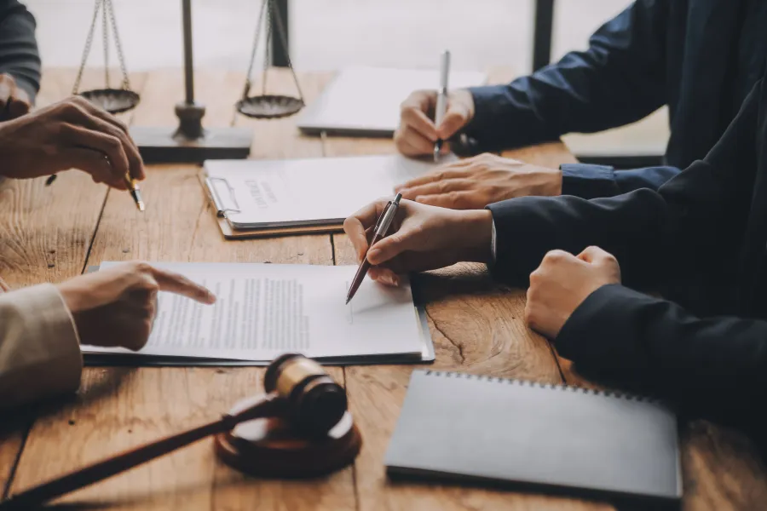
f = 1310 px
How far from the camera would you say the gray notebook cover at column 536, row 437 is? No need to be exact. Write numbers in words.

ninety-nine centimetres

Work out whether the ballpoint pen at column 441, row 99 or the clipboard at column 223, row 362 is the more distant one.

the ballpoint pen

Estimate the distance between the camera and the legal document at column 281, row 316. No need to be exact. Write numbers in words.

one hundred fourteen centimetres

Along the viewing direction, how far away is the spot at pixel column 312, row 435? No need to be exact. Write numbers in words.

ninety-seven centimetres

How far from the gray notebook cover at column 536, row 437 is the clipboard at column 223, row 362? No need to be exact. Write numbers in words.

twenty-seven centimetres

